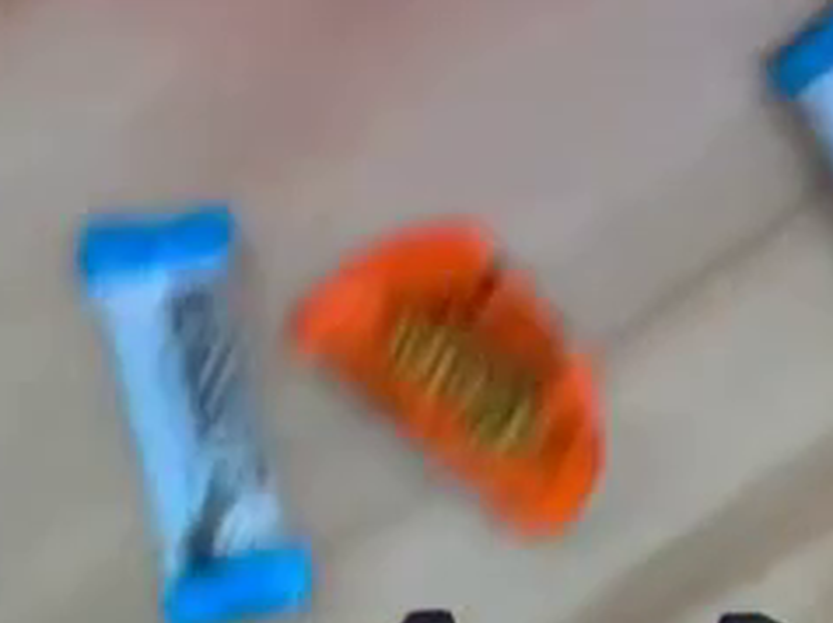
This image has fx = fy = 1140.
How wide should I open the fingers to get around the orange candy?
1: 10.1 centimeters 2: 6.7 centimeters 3: 4.5 centimeters 4: 3.0 centimeters
3
Sanity check: how long is the orange candy really?
1: 13.6 centimeters 2: 7.9 centimeters
2
Give the 3D distance separating the blue-and-white bar near (194, 421) and the orange candy near (453, 379).
1: 50.7 centimeters 2: 6.1 centimeters 3: 25.0 centimeters 4: 12.3 centimeters
2
